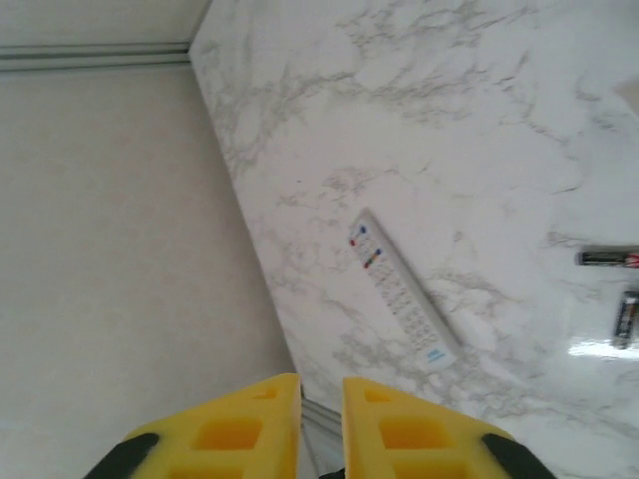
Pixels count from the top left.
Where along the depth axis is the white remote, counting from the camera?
Somewhere near 0.403 m.
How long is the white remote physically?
Around 0.183 m long.
